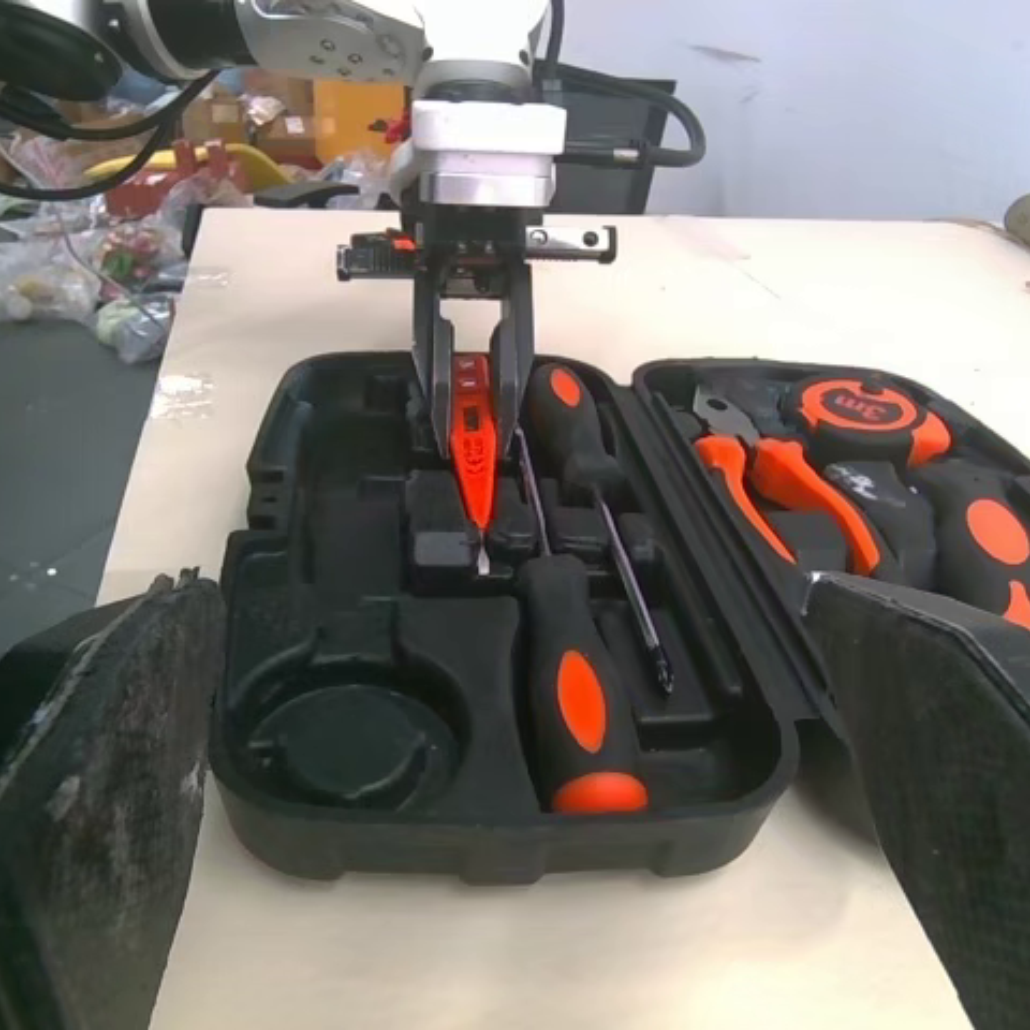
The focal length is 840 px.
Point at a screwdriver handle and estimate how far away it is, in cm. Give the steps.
Position in the image: (580, 709)
Endpoints: (530, 695), (616, 678)
Apparent size = √((616 - 530)² + (695 - 678)²) = 88 px
True size ≈ 2.4 cm
Depth = focal length · true size / apparent size = 840 · 2.4 / 88 = 22.9 cm
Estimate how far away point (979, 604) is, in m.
0.26
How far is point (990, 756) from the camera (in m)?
0.07
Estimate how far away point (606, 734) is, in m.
0.21
